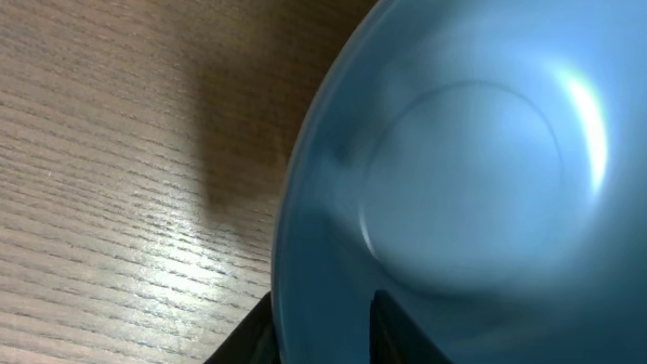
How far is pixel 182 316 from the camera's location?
13.6 centimetres

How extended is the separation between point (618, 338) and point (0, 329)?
9.11 inches

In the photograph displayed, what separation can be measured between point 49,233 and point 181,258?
45mm

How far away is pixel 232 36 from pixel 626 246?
0.17m

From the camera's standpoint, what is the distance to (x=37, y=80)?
110 millimetres

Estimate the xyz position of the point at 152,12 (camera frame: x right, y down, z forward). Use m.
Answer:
(-0.056, -0.055, 0.113)

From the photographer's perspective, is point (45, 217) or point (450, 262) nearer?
point (45, 217)

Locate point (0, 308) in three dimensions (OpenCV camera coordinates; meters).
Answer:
(-0.115, 0.045, 0.122)

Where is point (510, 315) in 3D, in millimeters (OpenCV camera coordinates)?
(78, 56, 146)

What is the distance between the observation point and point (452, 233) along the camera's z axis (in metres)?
0.14

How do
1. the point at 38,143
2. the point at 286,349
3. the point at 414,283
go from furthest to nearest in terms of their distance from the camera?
the point at 414,283
the point at 38,143
the point at 286,349

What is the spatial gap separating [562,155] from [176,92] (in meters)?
0.15

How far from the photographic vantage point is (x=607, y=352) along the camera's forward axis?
5.36 inches

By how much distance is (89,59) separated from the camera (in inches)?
4.42

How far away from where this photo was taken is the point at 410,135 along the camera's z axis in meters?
0.13

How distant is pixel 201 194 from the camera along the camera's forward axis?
0.13 m

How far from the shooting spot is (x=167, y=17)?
114mm

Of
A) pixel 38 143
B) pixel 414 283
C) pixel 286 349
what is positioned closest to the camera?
pixel 286 349

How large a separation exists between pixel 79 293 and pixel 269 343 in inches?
3.72

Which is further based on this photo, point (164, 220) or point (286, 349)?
point (164, 220)

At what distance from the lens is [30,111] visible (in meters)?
0.11

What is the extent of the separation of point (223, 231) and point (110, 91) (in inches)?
2.40
